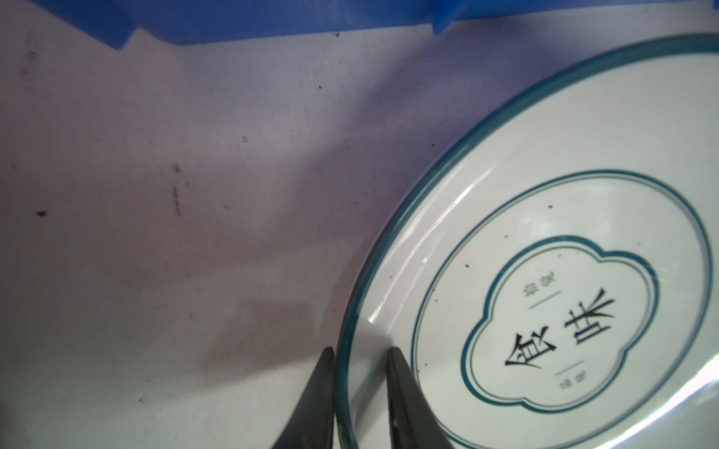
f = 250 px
the white lettered plate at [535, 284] left-right relation to gripper: Right.
Own-frame vertical fingertip shift toward the white lettered plate: Up.
the white lettered plate depth along approach from fingertips: 2.1 cm.
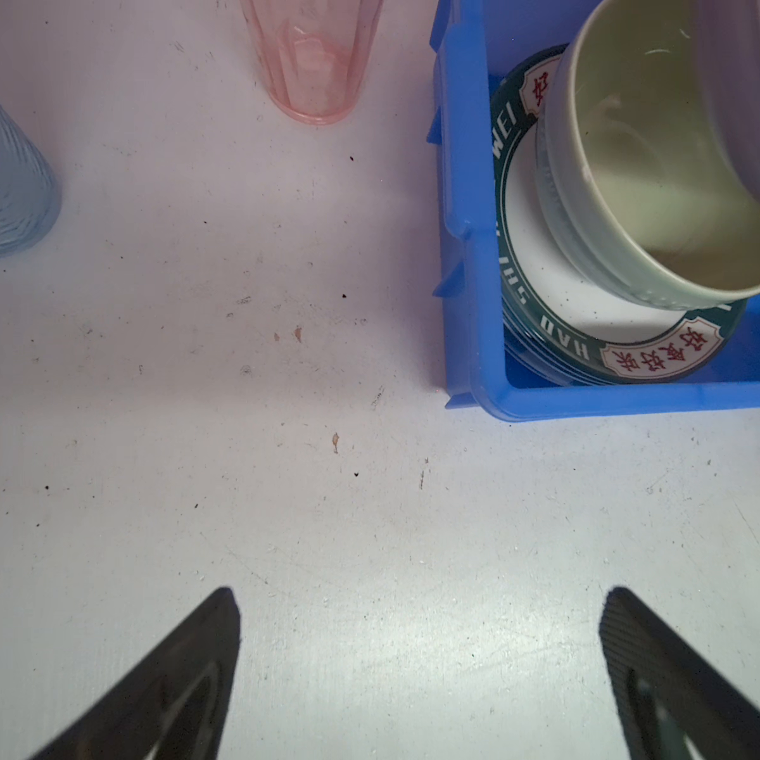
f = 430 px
the pink translucent tumbler left-right relation to gripper: Left.
Own-frame vertical fingertip shift toward the pink translucent tumbler: Up.
the pink translucent tumbler depth along approach from fingertips: 18.7 cm.
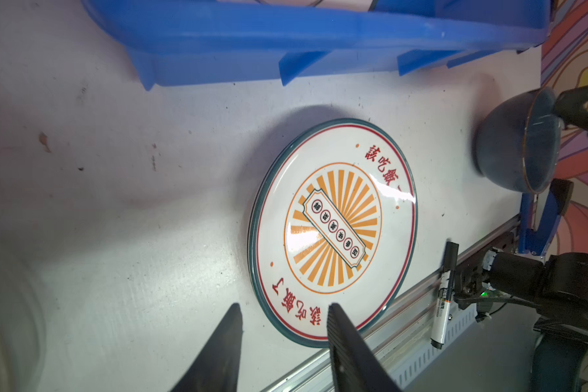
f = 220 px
the white lettered plate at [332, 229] left-right relation to gripper: Right.
the white lettered plate depth along approach from fingertips: 12.0 cm.
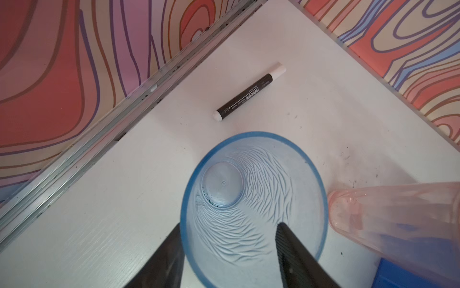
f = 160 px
the marker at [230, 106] depth along approach from fingertips: 17.2 cm.
